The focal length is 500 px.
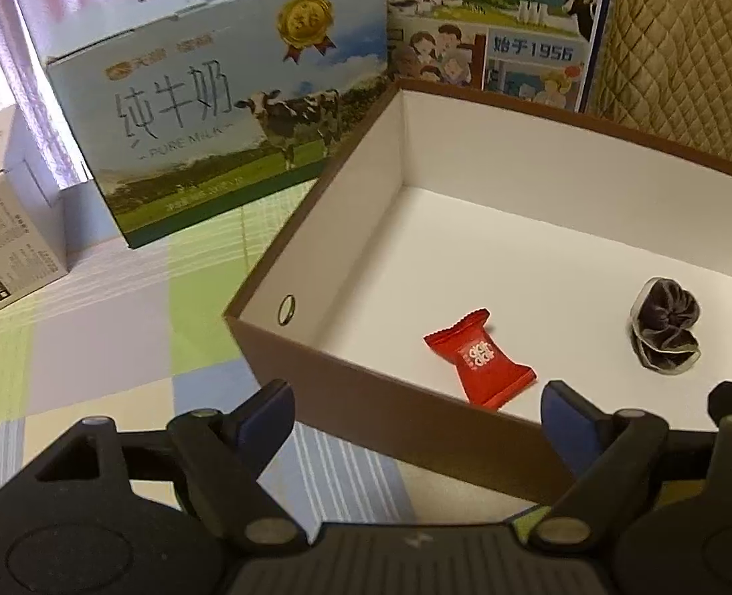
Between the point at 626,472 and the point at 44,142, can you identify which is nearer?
the point at 626,472

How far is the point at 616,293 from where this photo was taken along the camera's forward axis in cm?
37.4

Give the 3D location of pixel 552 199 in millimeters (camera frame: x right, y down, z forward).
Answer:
(158, -84, 399)

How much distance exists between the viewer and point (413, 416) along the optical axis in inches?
9.32

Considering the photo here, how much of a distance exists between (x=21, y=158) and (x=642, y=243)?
1.882 feet

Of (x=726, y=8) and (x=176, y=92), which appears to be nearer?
(x=176, y=92)

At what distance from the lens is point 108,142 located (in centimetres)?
34.9

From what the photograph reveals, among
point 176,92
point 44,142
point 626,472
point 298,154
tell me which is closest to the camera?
point 626,472

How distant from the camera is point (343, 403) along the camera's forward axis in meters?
0.262

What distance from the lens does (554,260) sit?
399 millimetres

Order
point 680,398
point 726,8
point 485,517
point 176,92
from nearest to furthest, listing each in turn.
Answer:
point 485,517 < point 680,398 < point 176,92 < point 726,8

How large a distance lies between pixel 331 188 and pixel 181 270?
0.596ft

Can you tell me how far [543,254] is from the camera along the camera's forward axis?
15.86 inches

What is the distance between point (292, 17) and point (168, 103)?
0.117 meters

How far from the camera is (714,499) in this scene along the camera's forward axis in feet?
0.189

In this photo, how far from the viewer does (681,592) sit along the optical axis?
4.3 cm

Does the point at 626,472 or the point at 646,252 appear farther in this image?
the point at 646,252

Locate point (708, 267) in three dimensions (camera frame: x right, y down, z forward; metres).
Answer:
(0.308, -0.024, 0.374)

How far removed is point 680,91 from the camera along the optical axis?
23.21 inches

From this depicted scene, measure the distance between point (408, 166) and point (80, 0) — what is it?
3.735 feet

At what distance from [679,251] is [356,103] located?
0.322 m

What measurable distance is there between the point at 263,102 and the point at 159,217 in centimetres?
14.2

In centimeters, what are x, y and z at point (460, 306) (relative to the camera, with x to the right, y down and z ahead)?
(7.3, 0.7, 38.0)
